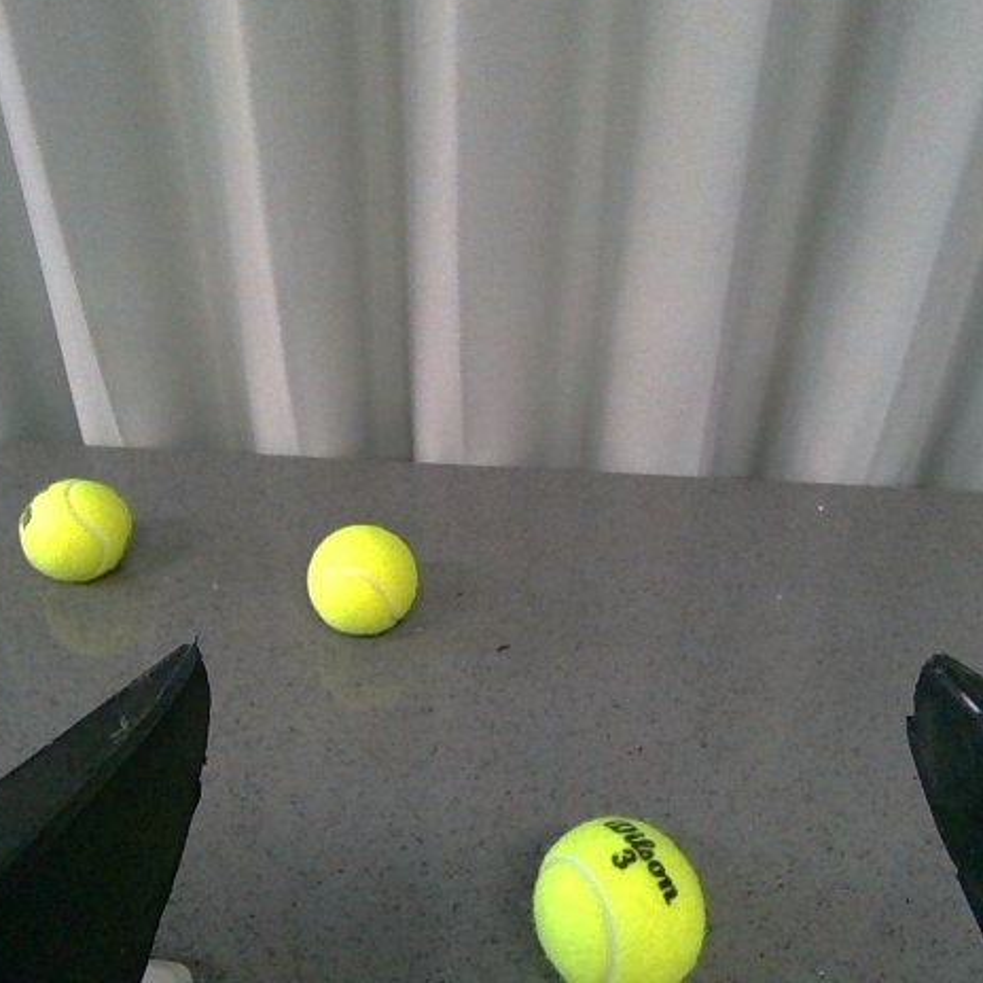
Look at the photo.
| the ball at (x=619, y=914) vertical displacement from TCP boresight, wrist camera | down 9.0 inches |
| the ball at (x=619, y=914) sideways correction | right 1.8 inches |
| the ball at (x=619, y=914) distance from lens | 12.4 inches |
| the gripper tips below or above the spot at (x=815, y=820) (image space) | above |
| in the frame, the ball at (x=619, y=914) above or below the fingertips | below |
